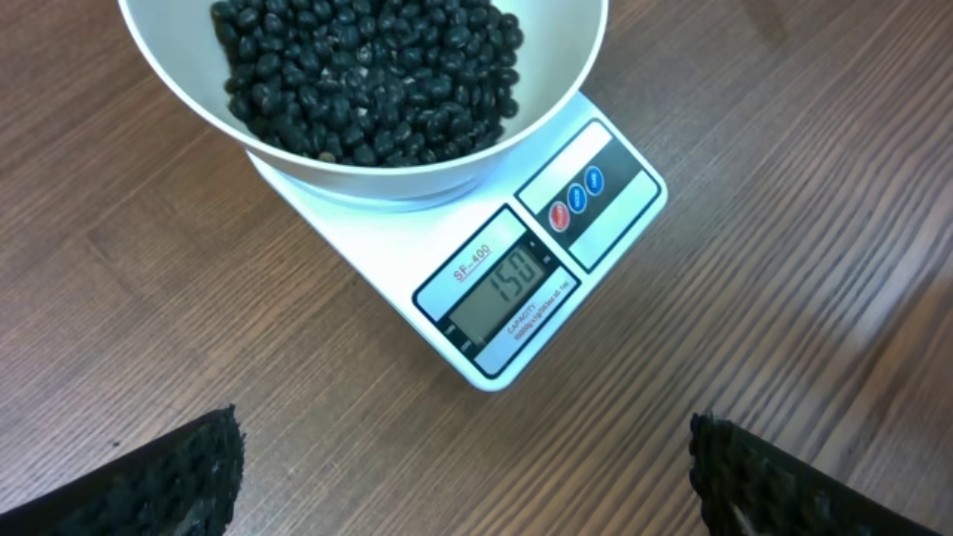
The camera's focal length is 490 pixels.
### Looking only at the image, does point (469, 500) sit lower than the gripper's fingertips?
Yes.

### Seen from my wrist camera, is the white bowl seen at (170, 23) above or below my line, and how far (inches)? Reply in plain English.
That's 3.0 inches up, gripper frame.

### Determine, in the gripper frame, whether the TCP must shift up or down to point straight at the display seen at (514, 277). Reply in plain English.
To aim directly at the display seen at (514, 277), the end effector must shift, in its own frame, down.

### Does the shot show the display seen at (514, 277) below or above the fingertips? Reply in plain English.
In the shot, the display seen at (514, 277) is above the fingertips.

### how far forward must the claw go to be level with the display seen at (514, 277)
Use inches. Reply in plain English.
5.5 inches or so.

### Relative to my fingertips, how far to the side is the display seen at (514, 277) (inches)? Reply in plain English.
For the display seen at (514, 277): 0.7 inches to the right.

